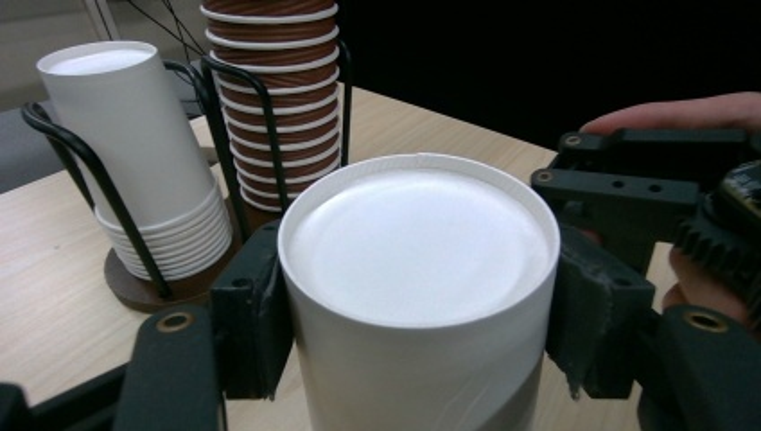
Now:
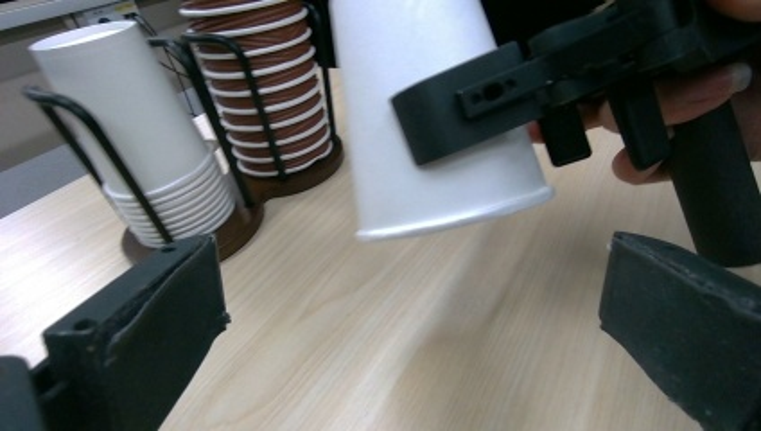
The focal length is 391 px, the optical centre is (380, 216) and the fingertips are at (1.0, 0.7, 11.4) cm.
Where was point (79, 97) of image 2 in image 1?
[83, 129]
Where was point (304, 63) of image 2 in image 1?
[328, 105]
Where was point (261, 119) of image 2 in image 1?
[273, 156]
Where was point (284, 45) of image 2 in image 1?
[310, 87]
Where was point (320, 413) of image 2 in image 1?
out of view
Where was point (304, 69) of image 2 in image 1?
[327, 110]
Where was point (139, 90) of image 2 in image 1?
[149, 126]
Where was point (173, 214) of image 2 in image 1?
[166, 250]
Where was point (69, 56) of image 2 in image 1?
[78, 85]
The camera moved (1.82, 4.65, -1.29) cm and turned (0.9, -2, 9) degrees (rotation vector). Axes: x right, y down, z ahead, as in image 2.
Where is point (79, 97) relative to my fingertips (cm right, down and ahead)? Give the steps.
Match in image 1: (83, 129)
Lens distortion: small
With the camera's turn undone = (83, 129) rotated by (-0.9, 2, -9) degrees = (96, 183)
Disparity in y = 183 − 97 = 86 px
Pixels from centre = 183 − 216 = -33 px
Depth = (focal length × move down − pixels from centre × move ahead) ÷ disparity = (391 × 4.65 − (-33) × (-1.29)) ÷ 86 = (1818.15 − 42.57) ÷ 86 = 1775.58 ÷ 86 = 20.6 cm
Right of the camera ≈ -16.0 cm
Down from the camera ≈ -6.3 cm
Offset = (right, down, depth) − fingertips = (-16.0, -6.3, 20.6) − (1.0, 0.7, 11.4) = (-17.0, -7.0, 9.2) cm
If I closed now, would that point be between the fingertips? no
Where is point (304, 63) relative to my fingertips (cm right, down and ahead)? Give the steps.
Match in image 1: (328, 105)
Lens distortion: small
With the camera's turn undone = (328, 105) rotated by (-0.9, 2, -9) degrees = (326, 120)
Disparity in y = 120 − 63 = 57 px
Pixels from centre = 120 − 216 = -96 px
Depth = (focal length × move down − pixels from centre × move ahead) ÷ disparity = (391 × 4.65 − (-96) × (-1.29)) ÷ 57 = (1818.15 − 123.84) ÷ 57 = 1694.31 ÷ 57 = 29.7 cm
Right of the camera = (x − centre x) × depth ÷ focal length = (304 − 380) × 29.7 ÷ 391 = -5.8 cm
Down from the camera = (y − centre y) × depth ÷ focal length = (63 − 216) × 29.7 ÷ 391 = -11.6 cm
Offset = (right, down, depth) − fingertips = (-5.8, -11.6, 29.7) − (1.0, 0.7, 11.4) = (-6.8, -12.3, 18.3) cm
If I closed now, would that point be between the fingertips? no
